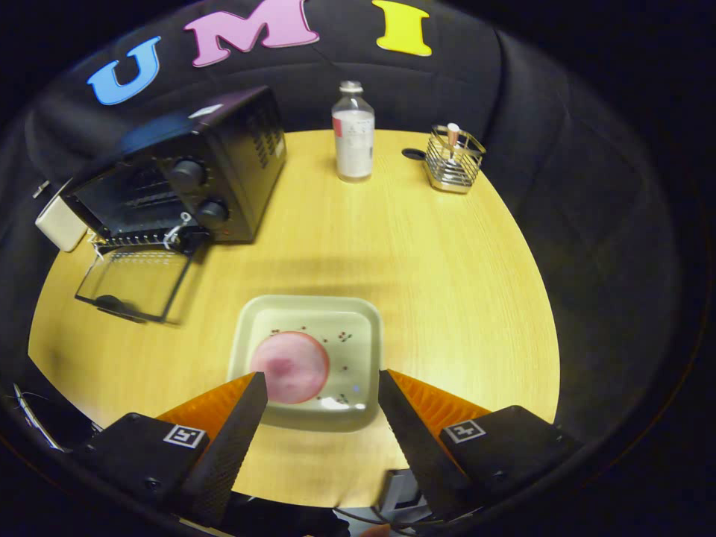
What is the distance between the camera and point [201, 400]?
About 9 centimetres.
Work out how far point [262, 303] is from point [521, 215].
About 87 centimetres.
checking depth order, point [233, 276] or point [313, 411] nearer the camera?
Point [313, 411].
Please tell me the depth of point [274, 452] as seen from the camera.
About 17 centimetres.
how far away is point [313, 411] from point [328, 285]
About 16 centimetres.
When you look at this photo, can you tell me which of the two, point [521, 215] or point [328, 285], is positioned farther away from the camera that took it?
Point [521, 215].
